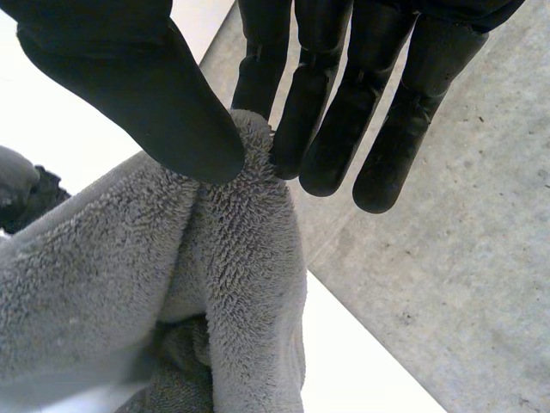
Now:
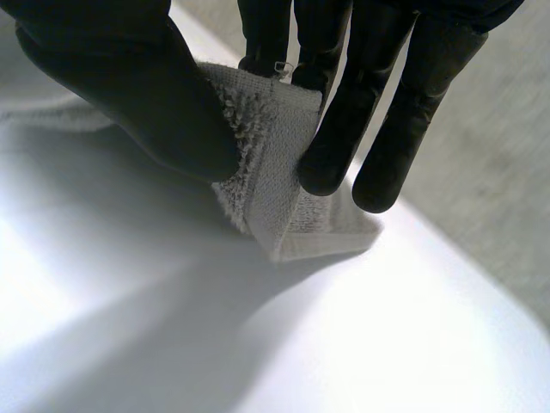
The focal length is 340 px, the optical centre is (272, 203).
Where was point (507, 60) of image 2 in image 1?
[540, 261]
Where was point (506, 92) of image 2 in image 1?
[544, 292]
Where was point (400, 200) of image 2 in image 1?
[434, 391]
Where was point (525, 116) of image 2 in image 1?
out of view
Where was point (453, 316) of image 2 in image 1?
out of view
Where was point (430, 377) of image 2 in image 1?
out of view
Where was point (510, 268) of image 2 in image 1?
out of view
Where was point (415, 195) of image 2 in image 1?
[452, 387]
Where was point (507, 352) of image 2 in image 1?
out of view
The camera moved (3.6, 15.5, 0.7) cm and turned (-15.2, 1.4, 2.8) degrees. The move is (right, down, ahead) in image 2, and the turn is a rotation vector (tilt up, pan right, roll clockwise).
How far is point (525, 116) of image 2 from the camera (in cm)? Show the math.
In image 1: out of view, so can't triangulate
Depth by eye ≈ 53.6 cm
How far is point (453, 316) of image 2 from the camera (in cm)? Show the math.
In image 1: out of view, so can't triangulate
Depth by eye ≈ 45.2 cm
